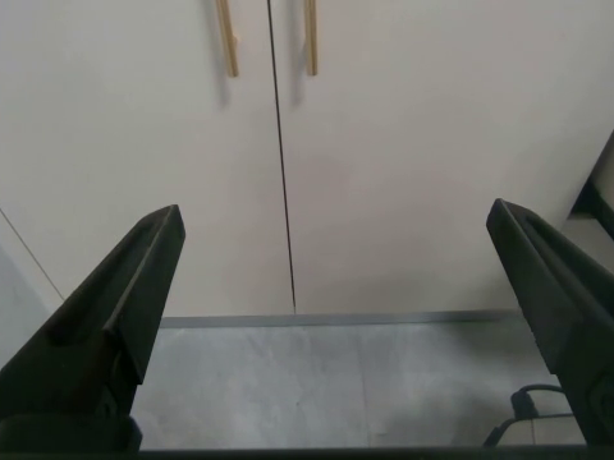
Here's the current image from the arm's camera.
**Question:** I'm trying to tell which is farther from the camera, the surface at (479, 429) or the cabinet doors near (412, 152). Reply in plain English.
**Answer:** Farther: the surface at (479, 429)

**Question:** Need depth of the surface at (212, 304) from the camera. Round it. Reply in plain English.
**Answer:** About 64 cm.

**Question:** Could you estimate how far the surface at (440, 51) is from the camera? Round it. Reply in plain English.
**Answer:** Close to 39 cm.

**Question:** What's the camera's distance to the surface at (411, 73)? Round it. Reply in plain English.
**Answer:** Around 41 cm.

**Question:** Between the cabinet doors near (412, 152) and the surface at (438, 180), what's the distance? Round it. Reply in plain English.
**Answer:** approx 5 cm

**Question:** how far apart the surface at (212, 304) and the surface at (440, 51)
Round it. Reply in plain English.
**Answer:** Roughly 46 cm.

